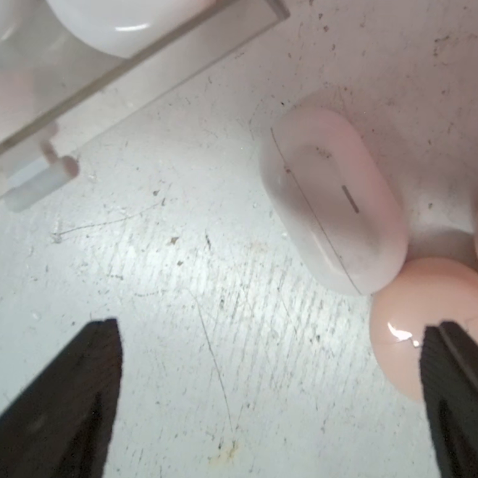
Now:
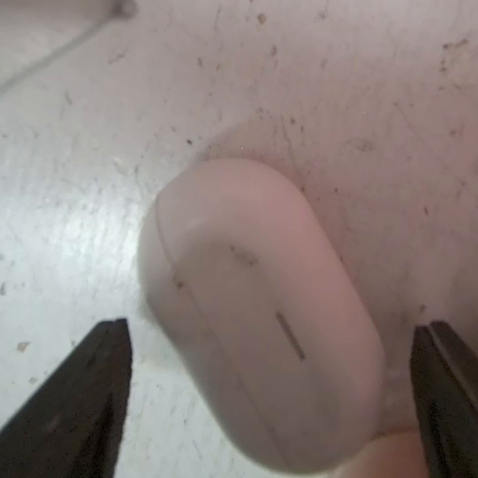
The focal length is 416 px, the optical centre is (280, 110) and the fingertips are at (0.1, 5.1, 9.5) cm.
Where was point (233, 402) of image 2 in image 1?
[317, 240]
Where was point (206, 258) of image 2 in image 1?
[302, 154]
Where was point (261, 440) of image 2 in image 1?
[333, 264]
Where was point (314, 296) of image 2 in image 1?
[363, 178]
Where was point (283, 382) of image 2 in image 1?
[346, 226]
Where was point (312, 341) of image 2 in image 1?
[362, 202]
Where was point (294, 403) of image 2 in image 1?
[352, 240]
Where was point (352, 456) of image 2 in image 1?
[387, 283]
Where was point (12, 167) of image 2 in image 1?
[174, 124]
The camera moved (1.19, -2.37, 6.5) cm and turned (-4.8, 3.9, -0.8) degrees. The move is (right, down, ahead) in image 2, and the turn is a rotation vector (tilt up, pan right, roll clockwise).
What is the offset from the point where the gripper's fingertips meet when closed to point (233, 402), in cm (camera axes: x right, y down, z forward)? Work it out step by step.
Match in image 1: (317, 240)
Lens distortion: small
With the camera's turn undone = (317, 240) rotated by (4.8, -3.9, 0.8) degrees = (287, 203)
Disparity in y = 203 - 402 = -199 px
Pixels from centre = 203 - 110 = 93 px
Depth = (focal length * move down - pixels from centre * move ahead) / disparity = (416 * (-2.37) - 93 * 6.5) / (-199) = (-985.92 - 604.5) / (-199) = -1590.42 / (-199) = 8.0 cm
Right of the camera ~ -0.9 cm
Down from the camera ~ 5.2 cm
Offset = (right, down, depth) - fingertips = (-0.9, 5.2, 8.0) - (0.1, 5.1, 9.5) = (-1.0, 0.1, -1.5) cm
Between the fingers? yes
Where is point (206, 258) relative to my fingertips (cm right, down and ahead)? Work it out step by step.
Match in image 1: (302, 154)
Lens distortion: small
With the camera's turn undone = (302, 154) rotated by (4.8, -3.9, 0.8) degrees = (273, 119)
Disparity in y = 119 - 258 = -139 px
Pixels from centre = 119 - 110 = 9 px
Depth = (focal length * move down - pixels from centre * move ahead) / disparity = (416 * (-2.37) - 9 * 6.5) / (-139) = (-985.92 - 58.5) / (-139) = -1044.42 / (-139) = 7.5 cm
Right of the camera ~ -1.3 cm
Down from the camera ~ 2.5 cm
Offset = (right, down, depth) - fingertips = (-1.3, 2.5, 7.5) - (0.1, 5.1, 9.5) = (-1.4, -2.6, -2.0) cm
Between the fingers? no
